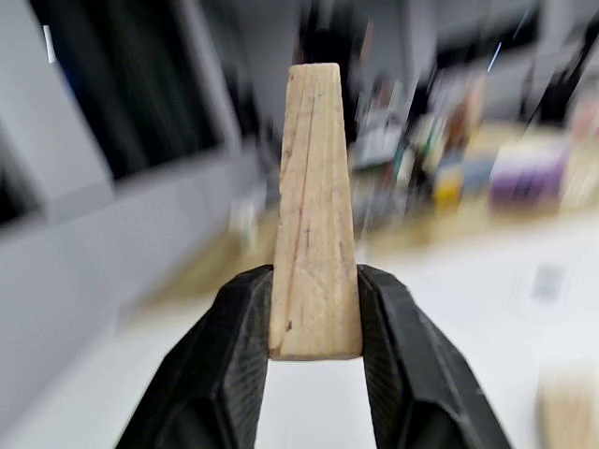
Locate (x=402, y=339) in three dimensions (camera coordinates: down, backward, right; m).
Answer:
(0.019, -0.060, 0.020)

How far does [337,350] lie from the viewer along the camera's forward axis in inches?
3.08

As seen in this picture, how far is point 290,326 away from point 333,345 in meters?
0.014

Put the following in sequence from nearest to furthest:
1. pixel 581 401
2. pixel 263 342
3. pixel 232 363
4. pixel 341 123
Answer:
pixel 232 363 < pixel 263 342 < pixel 341 123 < pixel 581 401

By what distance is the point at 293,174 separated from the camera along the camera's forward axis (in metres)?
0.116

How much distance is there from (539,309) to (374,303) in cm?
29.5

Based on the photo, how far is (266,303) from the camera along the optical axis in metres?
0.084

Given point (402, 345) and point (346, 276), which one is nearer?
point (402, 345)

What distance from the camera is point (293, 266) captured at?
9.4cm

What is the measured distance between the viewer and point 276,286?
91 mm

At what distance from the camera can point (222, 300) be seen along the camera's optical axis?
0.074 m

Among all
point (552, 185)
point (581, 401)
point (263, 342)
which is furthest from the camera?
point (552, 185)

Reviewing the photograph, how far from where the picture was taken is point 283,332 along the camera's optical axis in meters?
0.083

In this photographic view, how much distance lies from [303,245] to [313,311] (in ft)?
0.079

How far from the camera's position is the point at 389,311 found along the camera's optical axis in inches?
2.65

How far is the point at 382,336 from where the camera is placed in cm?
6.5

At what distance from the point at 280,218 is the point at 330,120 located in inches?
2.30

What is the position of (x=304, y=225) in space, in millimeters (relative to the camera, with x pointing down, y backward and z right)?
(-8, -102, -2)

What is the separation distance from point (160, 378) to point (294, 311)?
39 mm

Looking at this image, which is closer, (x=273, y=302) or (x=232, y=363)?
(x=232, y=363)

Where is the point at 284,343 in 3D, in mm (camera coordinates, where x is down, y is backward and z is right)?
(28, -81, -7)

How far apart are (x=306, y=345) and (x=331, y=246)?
35mm
